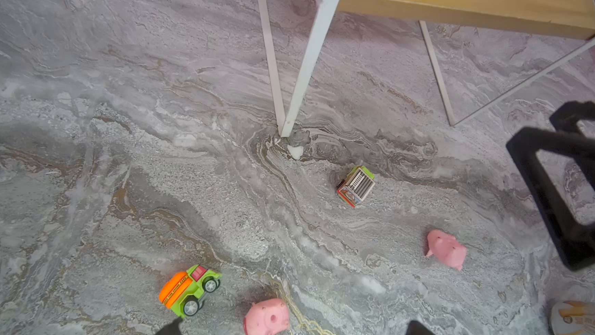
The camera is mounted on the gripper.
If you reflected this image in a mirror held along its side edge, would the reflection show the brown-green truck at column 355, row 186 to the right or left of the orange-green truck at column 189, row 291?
Left.
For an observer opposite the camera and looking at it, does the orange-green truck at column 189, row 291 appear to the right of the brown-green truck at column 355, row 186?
Yes.
